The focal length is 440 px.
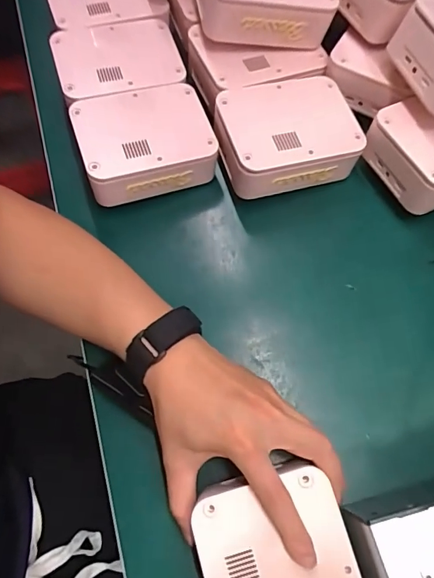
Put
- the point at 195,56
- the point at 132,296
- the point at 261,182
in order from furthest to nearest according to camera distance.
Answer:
the point at 195,56
the point at 261,182
the point at 132,296

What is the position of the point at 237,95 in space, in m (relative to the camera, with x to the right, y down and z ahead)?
(0.020, -0.192, 0.432)

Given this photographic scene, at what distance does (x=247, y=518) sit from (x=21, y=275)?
0.257 metres

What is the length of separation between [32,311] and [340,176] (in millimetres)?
316

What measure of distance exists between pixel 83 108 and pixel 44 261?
0.545 ft

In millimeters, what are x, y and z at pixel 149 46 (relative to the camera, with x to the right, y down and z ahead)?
(-71, -254, 457)

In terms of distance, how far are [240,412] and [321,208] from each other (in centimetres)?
24.6

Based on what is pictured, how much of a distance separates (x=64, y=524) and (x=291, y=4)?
543 millimetres

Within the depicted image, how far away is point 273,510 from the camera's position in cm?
28.4

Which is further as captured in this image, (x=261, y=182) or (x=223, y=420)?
(x=261, y=182)

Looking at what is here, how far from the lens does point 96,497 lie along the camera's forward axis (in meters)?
0.452

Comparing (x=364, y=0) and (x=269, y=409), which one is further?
(x=364, y=0)

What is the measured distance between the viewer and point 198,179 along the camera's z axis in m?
0.440

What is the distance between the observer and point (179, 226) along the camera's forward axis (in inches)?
18.05

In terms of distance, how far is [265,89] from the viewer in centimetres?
43.6

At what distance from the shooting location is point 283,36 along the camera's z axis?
428 millimetres

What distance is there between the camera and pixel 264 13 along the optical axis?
402 millimetres

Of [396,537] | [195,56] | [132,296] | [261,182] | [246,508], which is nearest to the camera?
[396,537]

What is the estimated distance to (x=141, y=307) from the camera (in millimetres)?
363

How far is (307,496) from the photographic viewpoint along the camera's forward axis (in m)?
0.297

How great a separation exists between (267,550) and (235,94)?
1.283ft

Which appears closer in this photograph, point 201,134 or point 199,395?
point 199,395

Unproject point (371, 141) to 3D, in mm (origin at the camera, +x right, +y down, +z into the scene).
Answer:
(145, -138, 409)
